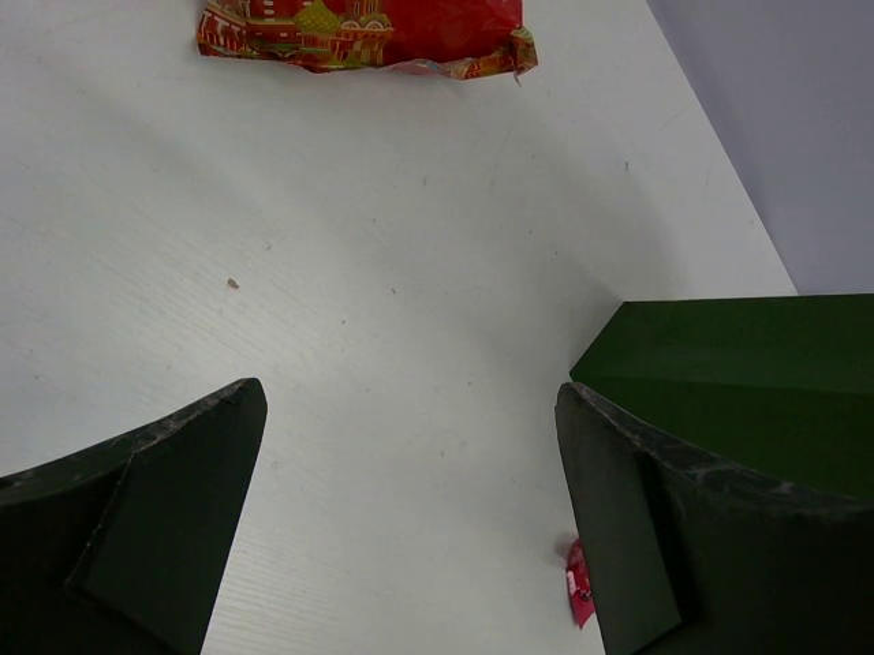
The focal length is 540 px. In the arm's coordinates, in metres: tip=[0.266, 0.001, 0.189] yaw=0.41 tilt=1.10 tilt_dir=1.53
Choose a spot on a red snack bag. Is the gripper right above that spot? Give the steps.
Red snack bag: at (462, 40)
Spot straight below the gripper: (204, 376)
Offset right in the picture ≈ 0.118 m
Offset up in the picture ≈ 0.195 m
Picture right, in the arm's axes = (cos(yaw), sin(yaw)) = (cos(0.41), sin(0.41)) = (0.917, 0.399)
Picture up, in the arm's axes = (-sin(yaw), cos(yaw)) = (-0.399, 0.917)
Move = offset right * picture right + offset up * picture up = 0.118 * (0.917, 0.399) + 0.195 * (-0.399, 0.917) = (0.030, 0.226) m
Goal = tip + move = (0.266, 0.001) + (0.030, 0.226) = (0.296, 0.227) m
Length of the move = sqrt(0.030^2 + 0.226^2) = 0.228 m
Lined up (within 0.02 m)? 0.228 >= 0.02, so no
